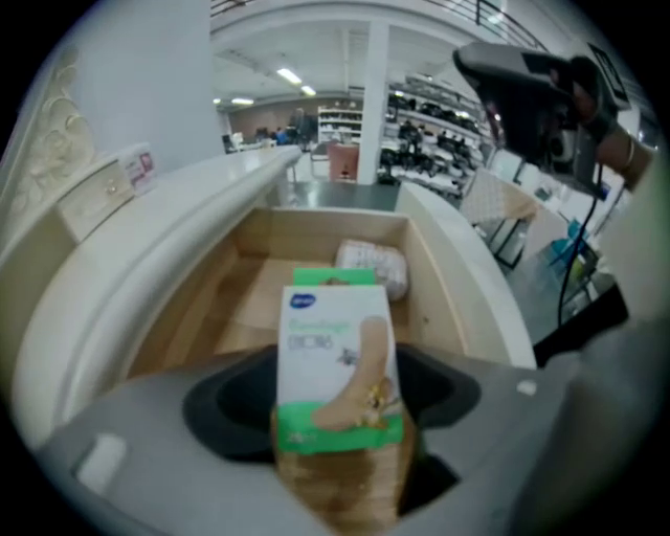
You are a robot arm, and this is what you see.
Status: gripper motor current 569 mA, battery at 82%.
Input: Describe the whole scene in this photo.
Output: A gripper is holding a green-and-white box with a bandage pictured on it, in front of an open wooden drawer that has a whitish roll-shaped item inside. The drawer belongs to a pale piece of furniture with carved decoration. Behind it is a large, bright indoor space with shelves, a white column and ceiling lights, and a person's hand holds a dark device at the upper right.
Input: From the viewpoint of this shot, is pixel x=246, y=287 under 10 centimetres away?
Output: no
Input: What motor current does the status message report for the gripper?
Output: The gripper motor current is reported as 569 mA.
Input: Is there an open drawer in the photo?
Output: Yes, there is.
